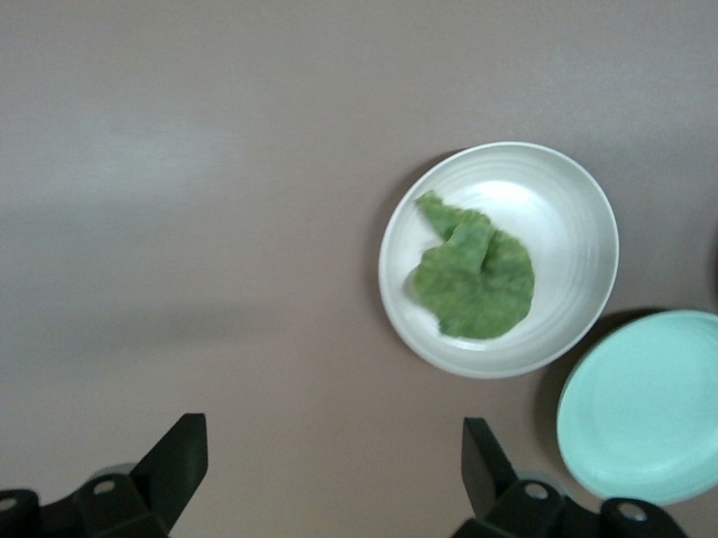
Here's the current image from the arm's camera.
Suppose the arm on whichever side of the frame is closer handles the plate at 536,193. Is that the right-side arm?
[a] no [b] yes
[b]
To separate the wrinkled green lettuce at 475,279 from the gripper, is it good advice to move the wrinkled green lettuce at 475,279 toward the camera image's right?
[a] no [b] yes
[b]
